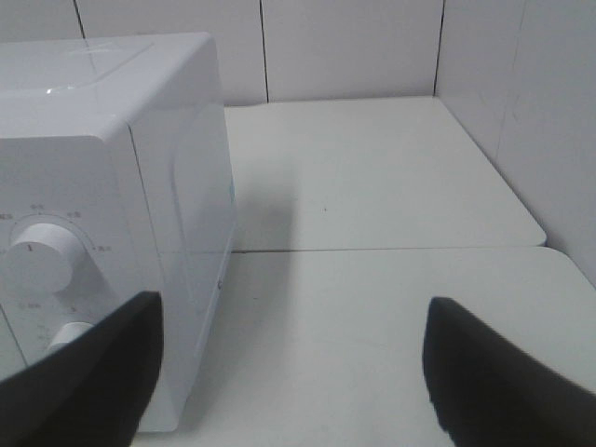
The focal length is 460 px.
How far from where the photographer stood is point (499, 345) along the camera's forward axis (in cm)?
9.6

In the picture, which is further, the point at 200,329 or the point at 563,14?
the point at 563,14

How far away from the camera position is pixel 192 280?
0.386 metres

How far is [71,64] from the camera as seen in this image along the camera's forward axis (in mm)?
369

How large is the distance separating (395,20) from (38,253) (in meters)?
0.866

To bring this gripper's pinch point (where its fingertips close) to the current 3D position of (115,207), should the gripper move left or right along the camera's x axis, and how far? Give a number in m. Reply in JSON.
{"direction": "left", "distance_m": 0.101}

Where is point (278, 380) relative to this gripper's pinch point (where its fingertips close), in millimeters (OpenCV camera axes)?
(-17, 117, 277)

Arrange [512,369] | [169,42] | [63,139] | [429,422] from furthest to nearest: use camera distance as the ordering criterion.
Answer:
[169,42] → [429,422] → [63,139] → [512,369]

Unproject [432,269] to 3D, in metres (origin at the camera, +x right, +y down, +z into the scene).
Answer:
(0.149, 0.071, 0.516)

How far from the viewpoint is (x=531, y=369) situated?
0.088 metres

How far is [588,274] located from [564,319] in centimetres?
7.6

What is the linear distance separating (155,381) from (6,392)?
4.8 cm

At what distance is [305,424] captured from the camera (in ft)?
1.181

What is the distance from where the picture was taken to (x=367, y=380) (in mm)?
393

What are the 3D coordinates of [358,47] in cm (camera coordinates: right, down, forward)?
(12.6, -33.0, 96.9)

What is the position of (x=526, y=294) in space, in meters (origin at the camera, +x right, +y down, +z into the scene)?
(0.231, 0.090, 0.475)

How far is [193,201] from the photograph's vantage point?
393mm

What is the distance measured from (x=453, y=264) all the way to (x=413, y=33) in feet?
1.994

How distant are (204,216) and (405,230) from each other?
27.1cm

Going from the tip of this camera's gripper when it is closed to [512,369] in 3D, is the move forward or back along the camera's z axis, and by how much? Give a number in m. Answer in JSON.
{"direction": "back", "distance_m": 0.034}

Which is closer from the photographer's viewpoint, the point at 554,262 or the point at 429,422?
the point at 429,422

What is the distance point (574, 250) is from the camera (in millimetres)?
514

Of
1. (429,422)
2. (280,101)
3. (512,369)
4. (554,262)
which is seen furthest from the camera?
(280,101)

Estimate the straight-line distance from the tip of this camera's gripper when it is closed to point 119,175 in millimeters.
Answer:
172

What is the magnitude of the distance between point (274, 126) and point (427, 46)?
364 mm

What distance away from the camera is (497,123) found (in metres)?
0.705

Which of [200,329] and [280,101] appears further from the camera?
[280,101]
